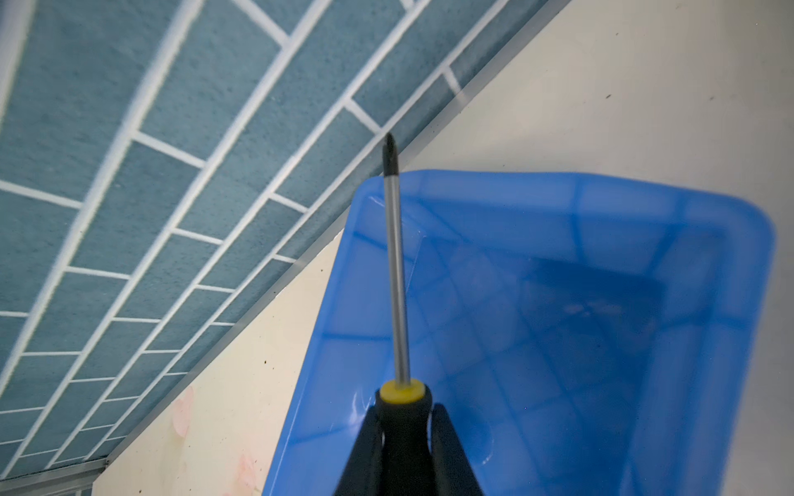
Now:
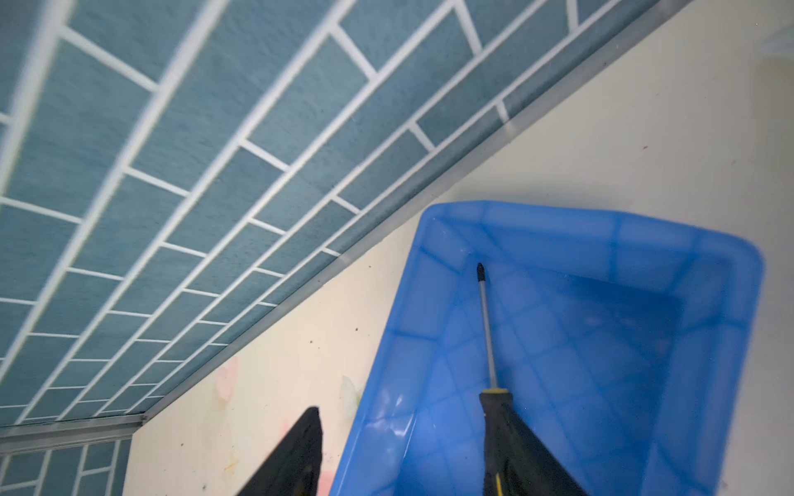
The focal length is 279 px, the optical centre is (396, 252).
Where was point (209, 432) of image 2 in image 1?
[167, 475]
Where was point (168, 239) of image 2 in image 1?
[72, 263]
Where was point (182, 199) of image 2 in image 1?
[76, 212]
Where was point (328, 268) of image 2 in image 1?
[283, 277]
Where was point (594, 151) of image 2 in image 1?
[552, 109]
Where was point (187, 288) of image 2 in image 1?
[117, 316]
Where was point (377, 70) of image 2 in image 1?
[289, 33]
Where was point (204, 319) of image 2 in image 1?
[149, 348]
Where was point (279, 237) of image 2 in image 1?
[216, 247]
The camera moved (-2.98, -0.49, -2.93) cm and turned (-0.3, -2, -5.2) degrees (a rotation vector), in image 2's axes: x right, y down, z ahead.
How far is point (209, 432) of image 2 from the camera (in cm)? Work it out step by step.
Same point in image 1: (167, 475)
Lens distortion: small, but non-square pixels can throw off triangulation
Estimated depth: about 35.0 cm
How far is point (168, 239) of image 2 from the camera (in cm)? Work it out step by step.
Same point in image 1: (72, 263)
Lens distortion: small
With the camera's turn undone = (72, 263) rotated by (0.3, 2, 5.2) degrees = (94, 233)
Parallax in x = 94 - 168 = -74 px
Pixels from centre = 94 - 396 = -302 px
Depth = (focal length * move right - pixels from centre * move ahead) / parallax = (279 * (-2.98) - (-302) * (-2.93)) / (-74) = (-831.42 - 884.86) / (-74) = -1716.28 / (-74) = 23.2 cm
